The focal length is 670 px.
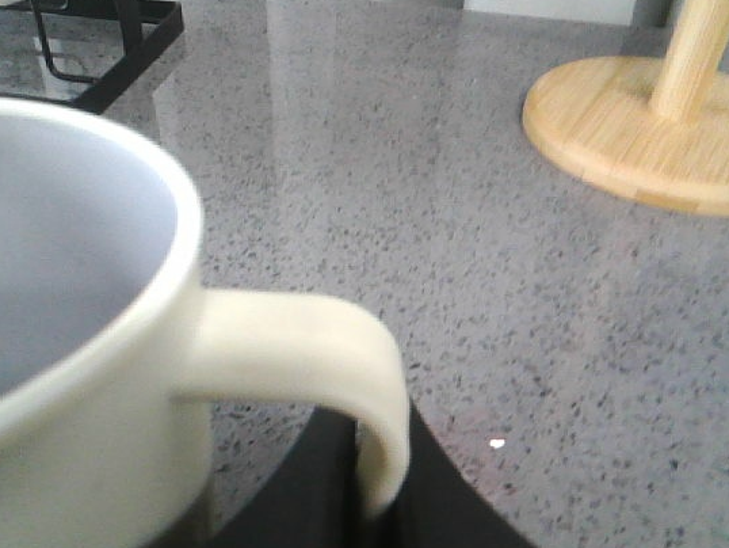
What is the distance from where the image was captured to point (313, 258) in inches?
9.21

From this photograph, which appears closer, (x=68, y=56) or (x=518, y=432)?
(x=518, y=432)

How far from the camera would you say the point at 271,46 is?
378 millimetres

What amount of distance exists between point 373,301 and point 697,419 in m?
0.10

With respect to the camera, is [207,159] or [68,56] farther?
[68,56]

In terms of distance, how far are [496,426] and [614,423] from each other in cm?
3.3

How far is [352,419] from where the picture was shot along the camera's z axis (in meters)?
0.10

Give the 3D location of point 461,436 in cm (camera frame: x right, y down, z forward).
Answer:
(2.6, 4.3, 17.9)

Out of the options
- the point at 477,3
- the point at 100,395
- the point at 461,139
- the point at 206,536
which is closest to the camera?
the point at 100,395

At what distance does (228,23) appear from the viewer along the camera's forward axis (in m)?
0.40

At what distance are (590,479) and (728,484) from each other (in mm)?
36

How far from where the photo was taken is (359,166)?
0.930 feet

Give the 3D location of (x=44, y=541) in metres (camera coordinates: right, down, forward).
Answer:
(-0.033, 0.027, 0.068)

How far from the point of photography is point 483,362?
7.87 inches

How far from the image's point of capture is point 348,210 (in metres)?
0.26

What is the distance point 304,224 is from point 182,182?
0.17m

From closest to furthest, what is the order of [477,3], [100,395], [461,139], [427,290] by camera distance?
[100,395], [427,290], [461,139], [477,3]

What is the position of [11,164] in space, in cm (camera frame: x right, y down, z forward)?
(-5.1, -1.6, 9.7)

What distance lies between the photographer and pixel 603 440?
181mm

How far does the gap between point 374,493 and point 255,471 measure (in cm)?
9.1

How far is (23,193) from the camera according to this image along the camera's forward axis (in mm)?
100

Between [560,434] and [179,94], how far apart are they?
24.2 centimetres

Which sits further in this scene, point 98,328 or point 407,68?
point 407,68
